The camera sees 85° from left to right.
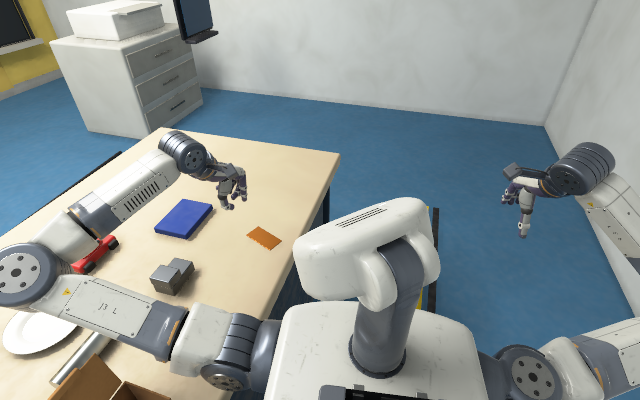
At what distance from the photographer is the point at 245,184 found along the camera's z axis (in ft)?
2.87

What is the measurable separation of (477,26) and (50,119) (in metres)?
4.17

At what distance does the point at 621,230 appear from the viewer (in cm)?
57.8

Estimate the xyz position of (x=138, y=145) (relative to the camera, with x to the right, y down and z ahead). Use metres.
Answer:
(-0.757, -0.227, 1.457)

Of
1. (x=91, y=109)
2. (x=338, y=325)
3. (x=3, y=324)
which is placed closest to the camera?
(x=338, y=325)

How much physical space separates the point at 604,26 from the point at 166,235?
10.703 ft

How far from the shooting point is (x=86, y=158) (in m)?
2.92

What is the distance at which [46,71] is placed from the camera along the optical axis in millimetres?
4333

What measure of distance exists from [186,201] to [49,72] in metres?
4.65

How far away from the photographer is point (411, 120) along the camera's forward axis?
11.475 feet

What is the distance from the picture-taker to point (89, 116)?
3160 millimetres

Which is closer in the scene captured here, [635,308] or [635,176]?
[635,308]

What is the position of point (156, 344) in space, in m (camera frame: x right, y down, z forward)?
(-0.246, 0.218, 0.526)

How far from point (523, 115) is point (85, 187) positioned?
3619 mm

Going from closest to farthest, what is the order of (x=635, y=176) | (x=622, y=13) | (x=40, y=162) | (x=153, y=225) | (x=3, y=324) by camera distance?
(x=3, y=324) < (x=153, y=225) < (x=635, y=176) < (x=622, y=13) < (x=40, y=162)

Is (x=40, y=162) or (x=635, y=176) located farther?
(x=40, y=162)

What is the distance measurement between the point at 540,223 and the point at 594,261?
14.19 inches

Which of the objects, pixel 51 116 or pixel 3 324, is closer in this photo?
pixel 3 324

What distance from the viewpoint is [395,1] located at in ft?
10.26

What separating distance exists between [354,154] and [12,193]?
101.50 inches

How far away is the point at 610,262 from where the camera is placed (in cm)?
199.8

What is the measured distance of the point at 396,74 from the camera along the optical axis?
3.50 meters

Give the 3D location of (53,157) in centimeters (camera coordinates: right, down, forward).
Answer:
(-223.2, -35.6, 292.8)
